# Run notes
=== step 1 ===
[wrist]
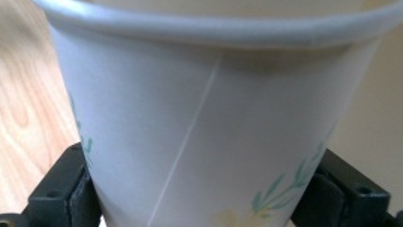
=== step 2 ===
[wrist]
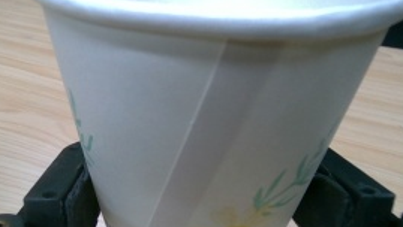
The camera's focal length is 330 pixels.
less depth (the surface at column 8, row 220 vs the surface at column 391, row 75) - the surface at column 8, row 220
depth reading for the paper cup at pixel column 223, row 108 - 4.6cm
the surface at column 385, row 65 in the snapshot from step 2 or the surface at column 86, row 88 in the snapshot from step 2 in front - the surface at column 86, row 88 in the snapshot from step 2
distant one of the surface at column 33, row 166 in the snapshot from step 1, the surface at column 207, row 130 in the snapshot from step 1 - the surface at column 33, row 166 in the snapshot from step 1
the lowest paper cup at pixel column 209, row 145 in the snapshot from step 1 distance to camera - 5.1cm
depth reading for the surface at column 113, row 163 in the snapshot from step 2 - 5.8cm
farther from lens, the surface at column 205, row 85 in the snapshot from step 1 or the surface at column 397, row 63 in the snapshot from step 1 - the surface at column 397, row 63 in the snapshot from step 1
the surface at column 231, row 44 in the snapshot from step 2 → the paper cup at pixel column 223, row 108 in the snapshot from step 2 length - 1.0cm
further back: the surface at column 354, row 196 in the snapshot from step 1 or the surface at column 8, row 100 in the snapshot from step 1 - the surface at column 8, row 100 in the snapshot from step 1
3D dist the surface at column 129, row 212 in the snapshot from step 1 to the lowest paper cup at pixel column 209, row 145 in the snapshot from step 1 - 2.7cm
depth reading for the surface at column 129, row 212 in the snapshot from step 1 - 6.6cm
